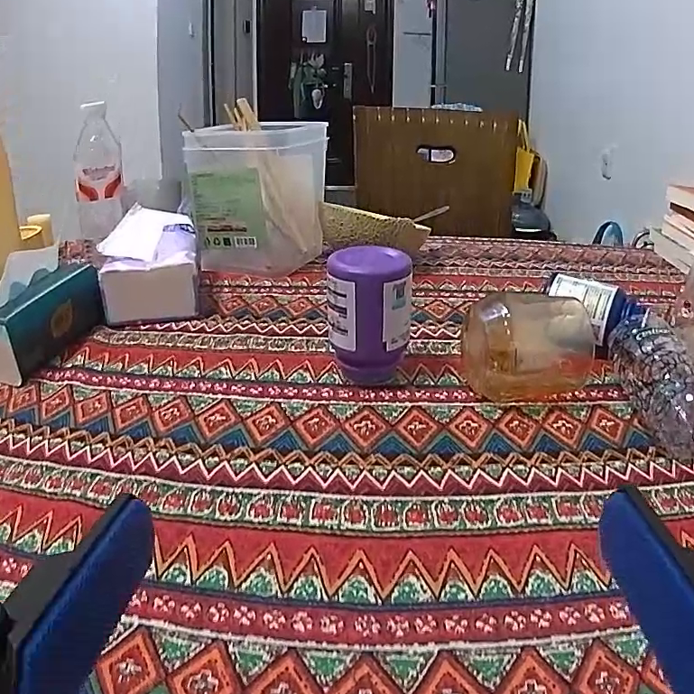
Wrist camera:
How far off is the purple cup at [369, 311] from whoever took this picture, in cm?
approx. 39.3 centimetres
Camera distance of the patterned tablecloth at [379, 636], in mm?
approx. 231 millimetres
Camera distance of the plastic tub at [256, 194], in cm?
approx. 60.0 centimetres
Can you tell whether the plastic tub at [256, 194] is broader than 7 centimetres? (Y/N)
Y
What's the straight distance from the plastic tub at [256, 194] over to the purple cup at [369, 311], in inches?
approx. 11.1 inches
